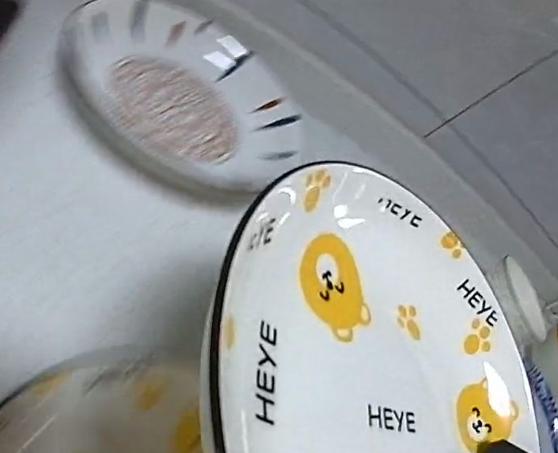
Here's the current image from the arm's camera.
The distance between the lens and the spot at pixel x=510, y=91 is 0.504 m.
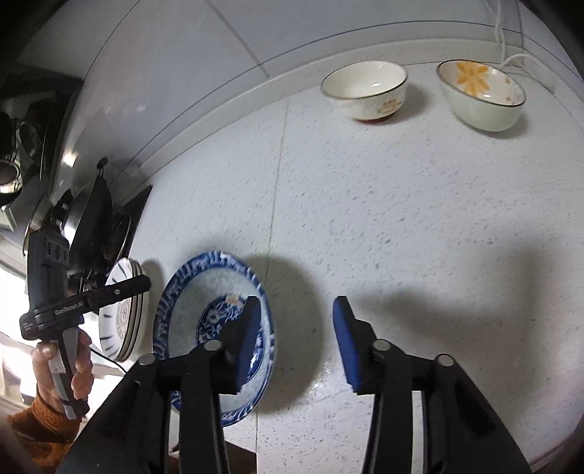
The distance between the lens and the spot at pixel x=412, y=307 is 0.164 m.
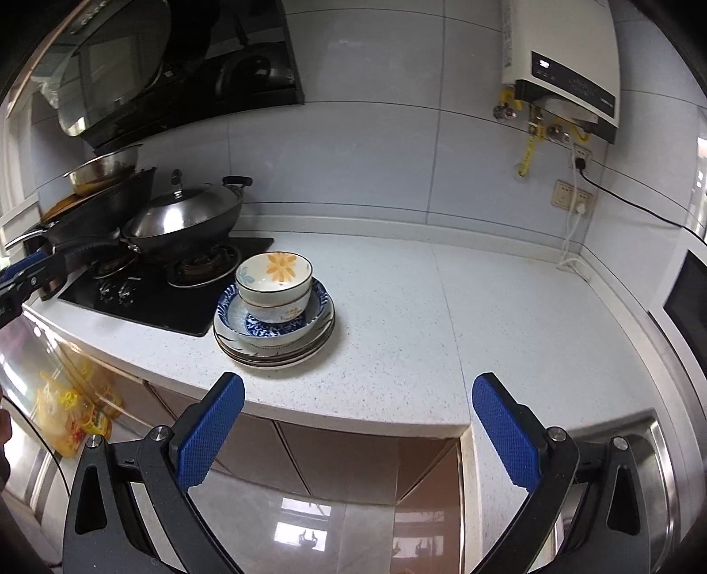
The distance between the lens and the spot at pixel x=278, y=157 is 0.669 m.
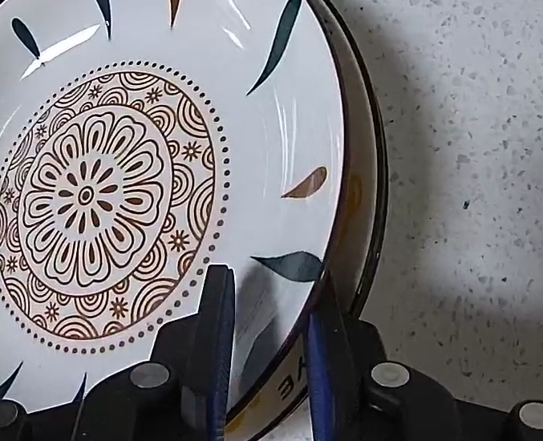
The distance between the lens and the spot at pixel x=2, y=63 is 0.198 m.
